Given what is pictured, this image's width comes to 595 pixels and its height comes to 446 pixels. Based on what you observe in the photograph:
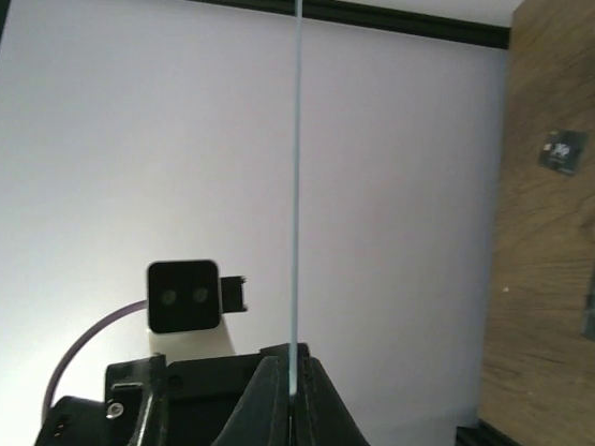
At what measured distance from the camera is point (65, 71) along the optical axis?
0.775 m

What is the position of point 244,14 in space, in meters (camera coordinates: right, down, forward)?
(-0.102, -0.404, 0.812)

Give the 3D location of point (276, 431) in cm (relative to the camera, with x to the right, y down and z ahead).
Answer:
(-0.3, 3.2, 6.3)

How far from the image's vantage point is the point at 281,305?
739mm

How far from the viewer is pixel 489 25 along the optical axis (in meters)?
0.816

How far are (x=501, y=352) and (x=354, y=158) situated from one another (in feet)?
1.328

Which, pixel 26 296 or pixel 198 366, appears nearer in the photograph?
pixel 198 366

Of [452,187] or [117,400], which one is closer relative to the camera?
[117,400]

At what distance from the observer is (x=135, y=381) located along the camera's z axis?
0.187 m

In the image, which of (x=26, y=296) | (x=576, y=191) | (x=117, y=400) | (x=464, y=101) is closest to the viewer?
(x=117, y=400)

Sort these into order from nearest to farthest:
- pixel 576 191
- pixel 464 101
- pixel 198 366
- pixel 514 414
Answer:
pixel 198 366 < pixel 576 191 < pixel 514 414 < pixel 464 101

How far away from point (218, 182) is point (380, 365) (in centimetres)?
43.6

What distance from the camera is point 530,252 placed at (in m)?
0.599

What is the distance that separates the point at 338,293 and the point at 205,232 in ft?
0.860

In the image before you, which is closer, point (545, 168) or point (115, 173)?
point (545, 168)

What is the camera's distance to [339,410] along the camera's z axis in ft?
0.220

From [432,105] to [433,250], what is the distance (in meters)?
0.277

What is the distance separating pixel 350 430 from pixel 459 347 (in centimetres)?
76.4

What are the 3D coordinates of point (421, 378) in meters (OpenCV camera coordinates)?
(0.219, 0.275, 0.736)

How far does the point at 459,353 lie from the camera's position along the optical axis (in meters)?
0.745

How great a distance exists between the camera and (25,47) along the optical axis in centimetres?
77.7

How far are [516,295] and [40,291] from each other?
782mm

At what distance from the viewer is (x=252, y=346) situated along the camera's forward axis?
727mm
